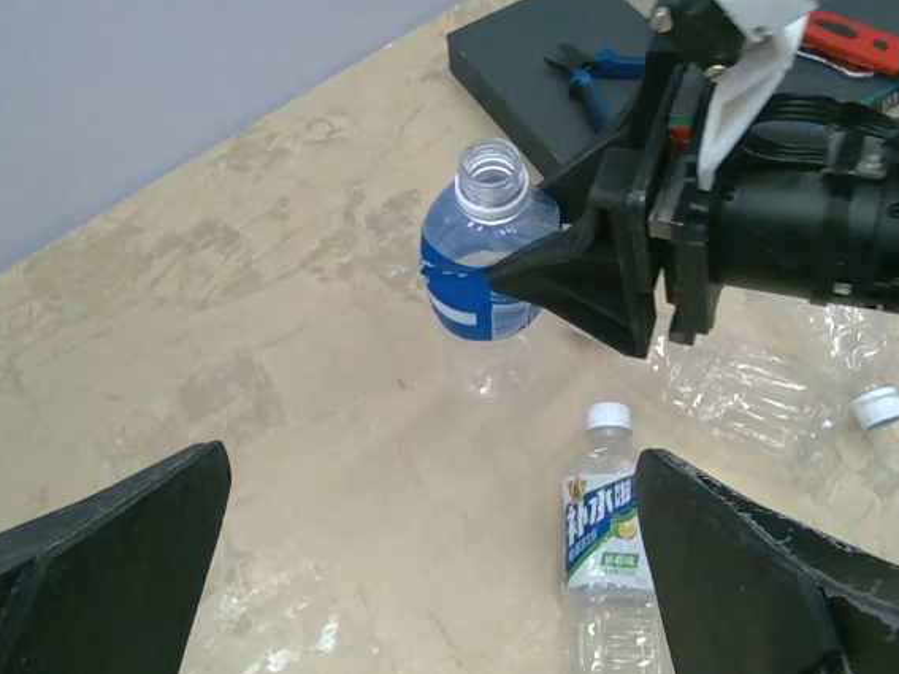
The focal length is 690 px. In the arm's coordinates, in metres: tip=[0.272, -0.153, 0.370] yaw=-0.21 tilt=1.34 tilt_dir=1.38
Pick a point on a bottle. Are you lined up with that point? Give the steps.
Bottle: at (490, 214)
Where the gripper would land if lowered straight down: (495, 636)
Gap right in the picture: about 0.011 m
Gap up in the picture: about 0.135 m
Picture right, in the arm's axes = (cos(yaw), sin(yaw)) = (cos(-0.21), sin(-0.21)) = (0.978, -0.208)
Picture up, in the arm's axes = (-sin(yaw), cos(yaw)) = (0.208, 0.978)
Move = gap right * picture right + gap up * picture up = 0.011 * (0.978, -0.208) + 0.135 * (0.208, 0.978) = (0.039, 0.130) m
New position = tip + move = (0.272, -0.153) + (0.039, 0.130) = (0.311, -0.023) m
Distance to move = sqrt(0.039^2 + 0.130^2) = 0.136 m
Lined up (within 0.02 m)? 0.136 >= 0.02, so no
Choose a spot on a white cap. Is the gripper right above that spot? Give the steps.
White cap: at (877, 408)
Where the gripper would land if lowered straight down: (495, 636)
Gap right in the picture: about 0.272 m
Gap up in the picture: about 0.141 m
Picture right, in the arm's axes = (cos(yaw), sin(yaw)) = (cos(-0.21), sin(-0.21)) = (0.978, -0.208)
Picture up, in the arm's axes = (-sin(yaw), cos(yaw)) = (0.208, 0.978)
Move = gap right * picture right + gap up * picture up = 0.272 * (0.978, -0.208) + 0.141 * (0.208, 0.978) = (0.295, 0.081) m
New position = tip + move = (0.272, -0.153) + (0.295, 0.081) = (0.567, -0.072) m
Distance to move = sqrt(0.295^2 + 0.081^2) = 0.306 m
Lined up (within 0.02 m)? 0.306 >= 0.02, so no
